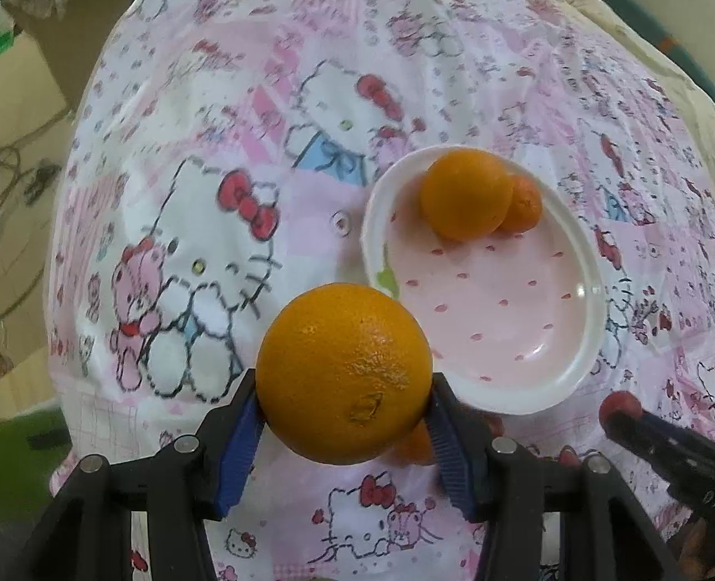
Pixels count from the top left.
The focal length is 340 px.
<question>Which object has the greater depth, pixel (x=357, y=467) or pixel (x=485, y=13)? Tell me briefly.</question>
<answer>Probably pixel (x=485, y=13).</answer>
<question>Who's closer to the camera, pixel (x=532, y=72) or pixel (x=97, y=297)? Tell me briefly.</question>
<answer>pixel (x=97, y=297)</answer>
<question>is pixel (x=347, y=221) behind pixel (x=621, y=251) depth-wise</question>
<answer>Nope.</answer>
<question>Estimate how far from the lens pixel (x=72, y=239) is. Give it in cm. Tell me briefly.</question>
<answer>Roughly 19.4 centimetres from the viewpoint.</answer>
